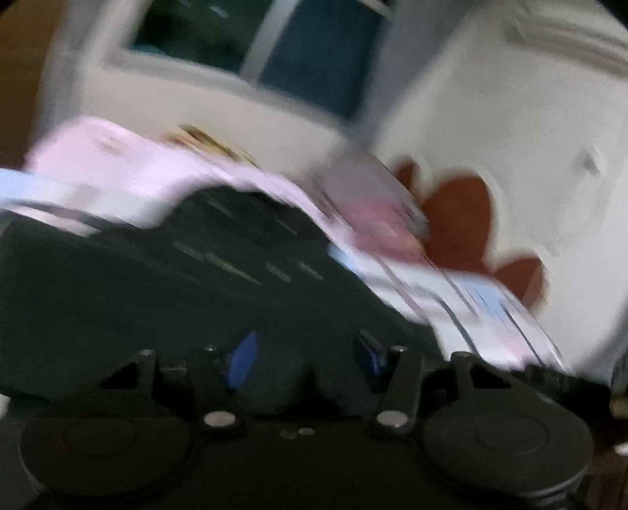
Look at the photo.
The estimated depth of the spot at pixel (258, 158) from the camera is 157.7 cm.
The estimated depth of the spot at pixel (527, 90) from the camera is 102.6 cm.
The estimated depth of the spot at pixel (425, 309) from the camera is 52.4 cm.
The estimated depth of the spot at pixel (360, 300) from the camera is 38.4 cm.
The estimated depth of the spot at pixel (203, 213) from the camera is 39.9 cm.
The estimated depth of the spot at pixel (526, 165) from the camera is 108.7 cm.
